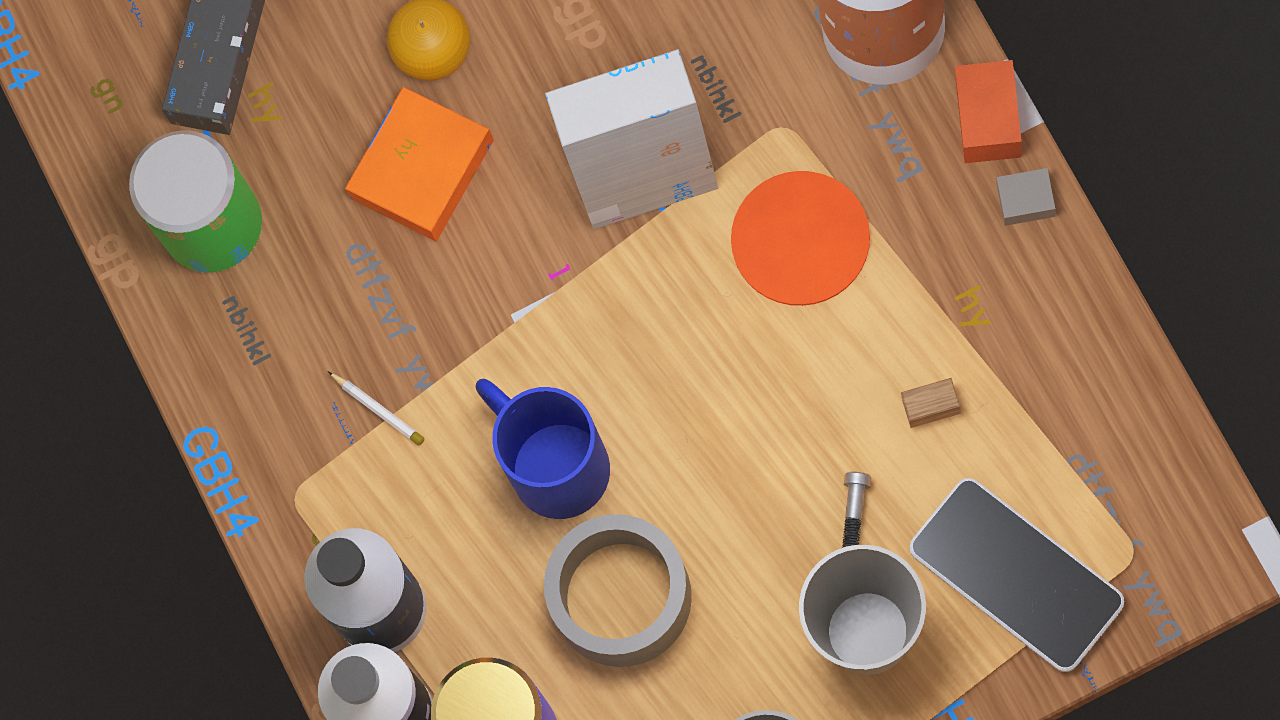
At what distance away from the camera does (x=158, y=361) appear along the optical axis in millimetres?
2777

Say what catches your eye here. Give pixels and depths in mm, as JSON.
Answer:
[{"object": "block", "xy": [1026, 196], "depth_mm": 2726}]

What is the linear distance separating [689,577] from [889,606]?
140mm

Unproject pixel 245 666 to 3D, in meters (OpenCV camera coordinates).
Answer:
(-0.364, 0.283, 3.591)

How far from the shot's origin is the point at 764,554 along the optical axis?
8.846 ft

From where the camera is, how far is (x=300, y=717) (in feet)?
11.726

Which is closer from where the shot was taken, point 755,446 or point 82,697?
point 755,446

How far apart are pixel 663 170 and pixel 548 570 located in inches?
11.31

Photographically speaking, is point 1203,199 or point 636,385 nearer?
point 636,385

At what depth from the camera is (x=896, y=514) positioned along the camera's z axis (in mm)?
2694

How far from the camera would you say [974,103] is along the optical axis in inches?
107.41

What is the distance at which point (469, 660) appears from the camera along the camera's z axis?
2.589 meters

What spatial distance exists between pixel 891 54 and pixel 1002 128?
0.094m

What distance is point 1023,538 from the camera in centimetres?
267.3

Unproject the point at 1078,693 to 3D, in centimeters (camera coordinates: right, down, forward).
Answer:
(29.9, 22.7, 265.4)

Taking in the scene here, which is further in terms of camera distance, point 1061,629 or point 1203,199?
point 1203,199

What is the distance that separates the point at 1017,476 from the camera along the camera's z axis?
8.835 ft

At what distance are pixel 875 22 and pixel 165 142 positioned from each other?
498 mm
